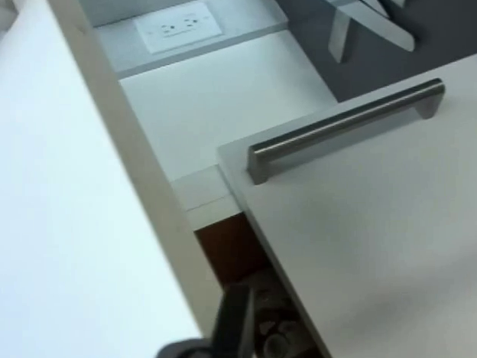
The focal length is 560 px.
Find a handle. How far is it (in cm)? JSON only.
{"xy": [425, 96], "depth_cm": 45.6}
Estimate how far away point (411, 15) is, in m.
0.640
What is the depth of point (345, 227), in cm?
42.5
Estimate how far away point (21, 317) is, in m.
0.237
